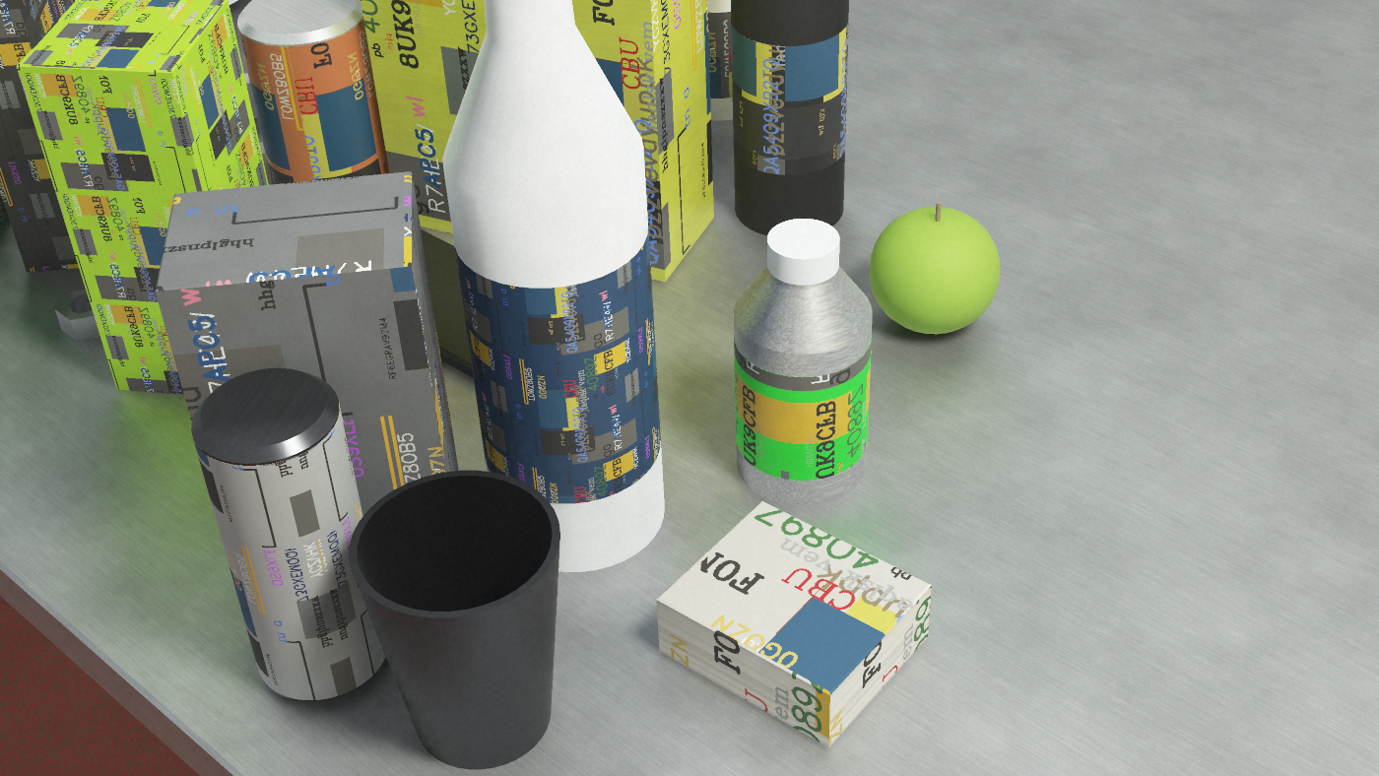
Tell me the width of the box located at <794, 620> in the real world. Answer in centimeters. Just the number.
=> 9.0
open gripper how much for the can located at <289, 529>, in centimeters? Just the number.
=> 5.2
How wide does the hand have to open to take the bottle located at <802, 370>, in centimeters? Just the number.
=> 5.7
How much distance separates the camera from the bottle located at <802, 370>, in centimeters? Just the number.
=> 72.4
